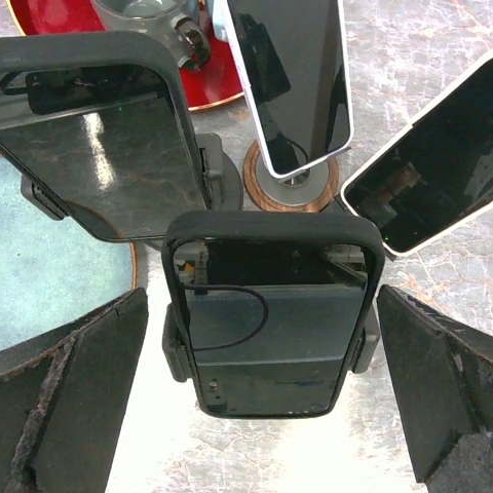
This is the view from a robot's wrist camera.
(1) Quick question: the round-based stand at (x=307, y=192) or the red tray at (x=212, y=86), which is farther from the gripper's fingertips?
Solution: red tray
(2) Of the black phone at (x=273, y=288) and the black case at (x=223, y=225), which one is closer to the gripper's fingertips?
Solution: black phone
